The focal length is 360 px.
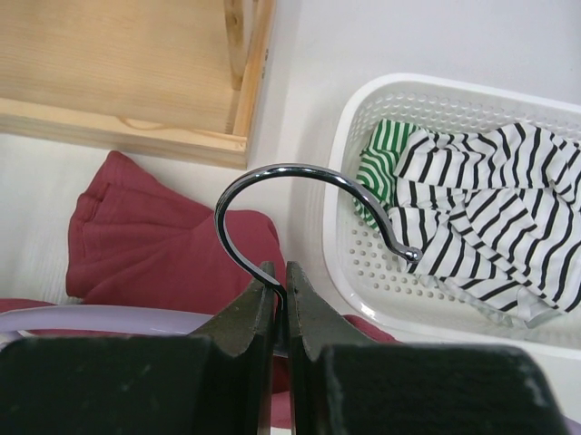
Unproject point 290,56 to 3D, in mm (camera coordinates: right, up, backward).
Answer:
(0, 201, -433)

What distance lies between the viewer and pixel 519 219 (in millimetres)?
373

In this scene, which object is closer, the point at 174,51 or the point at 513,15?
the point at 174,51

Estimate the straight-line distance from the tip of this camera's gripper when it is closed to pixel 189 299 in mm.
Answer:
193

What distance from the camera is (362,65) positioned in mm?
440

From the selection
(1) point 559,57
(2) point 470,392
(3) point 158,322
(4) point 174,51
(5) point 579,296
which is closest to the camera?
(2) point 470,392

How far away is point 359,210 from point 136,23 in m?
0.34

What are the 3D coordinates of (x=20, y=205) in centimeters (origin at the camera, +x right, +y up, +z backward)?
(-28.0, 1.6, -36.5)

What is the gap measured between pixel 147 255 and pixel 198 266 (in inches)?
1.86

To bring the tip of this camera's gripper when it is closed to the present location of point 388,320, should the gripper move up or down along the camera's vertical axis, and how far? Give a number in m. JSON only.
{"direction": "down", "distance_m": 0.061}

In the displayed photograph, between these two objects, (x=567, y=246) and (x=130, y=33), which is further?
(x=130, y=33)

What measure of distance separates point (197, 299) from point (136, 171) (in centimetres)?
14.7

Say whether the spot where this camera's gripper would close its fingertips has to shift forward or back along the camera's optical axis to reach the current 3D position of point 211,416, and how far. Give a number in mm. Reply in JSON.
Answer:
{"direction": "back", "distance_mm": 117}

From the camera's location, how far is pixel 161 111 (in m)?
0.40

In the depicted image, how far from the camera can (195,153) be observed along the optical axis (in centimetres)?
36.7

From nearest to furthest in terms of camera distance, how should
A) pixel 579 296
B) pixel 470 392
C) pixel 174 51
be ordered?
pixel 470 392
pixel 579 296
pixel 174 51

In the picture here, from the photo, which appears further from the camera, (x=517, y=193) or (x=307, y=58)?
(x=307, y=58)

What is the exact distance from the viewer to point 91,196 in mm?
363

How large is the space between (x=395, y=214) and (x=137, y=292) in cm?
25.1

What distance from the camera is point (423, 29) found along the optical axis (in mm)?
461

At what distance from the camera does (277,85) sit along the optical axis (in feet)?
1.39

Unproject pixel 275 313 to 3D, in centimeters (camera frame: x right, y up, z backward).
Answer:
(-0.4, -2.4, -9.2)

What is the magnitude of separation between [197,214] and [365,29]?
0.32 metres

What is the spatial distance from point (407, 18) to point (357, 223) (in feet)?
0.95

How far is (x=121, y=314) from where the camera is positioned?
0.15 meters

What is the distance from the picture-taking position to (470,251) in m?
0.37

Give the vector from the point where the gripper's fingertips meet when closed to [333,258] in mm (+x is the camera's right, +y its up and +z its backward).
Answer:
(39, -11, -145)
